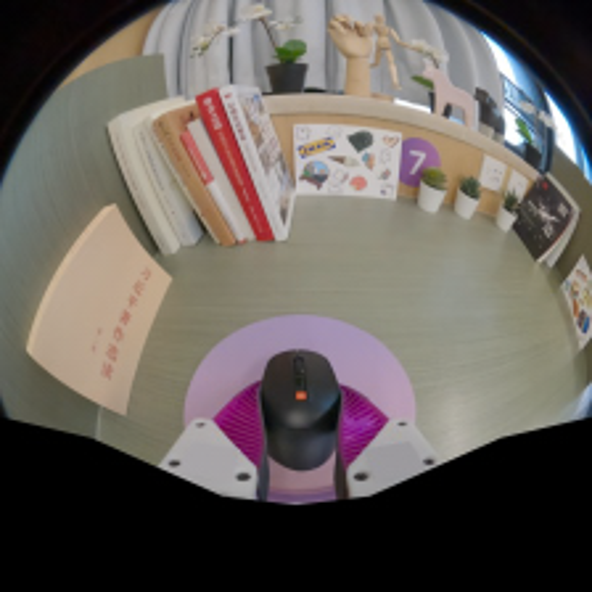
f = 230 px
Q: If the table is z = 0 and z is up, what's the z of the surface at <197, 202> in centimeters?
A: 8.7 cm
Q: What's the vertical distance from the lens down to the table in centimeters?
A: 22.5 cm
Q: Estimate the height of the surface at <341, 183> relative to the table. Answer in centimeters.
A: 2.7 cm
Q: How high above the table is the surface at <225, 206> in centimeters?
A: 7.1 cm
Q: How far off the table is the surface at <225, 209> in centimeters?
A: 6.8 cm
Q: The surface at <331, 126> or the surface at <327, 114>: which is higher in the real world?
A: the surface at <327, 114>
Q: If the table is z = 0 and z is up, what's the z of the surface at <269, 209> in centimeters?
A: 5.9 cm
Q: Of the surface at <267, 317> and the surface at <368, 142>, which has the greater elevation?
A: the surface at <368, 142>
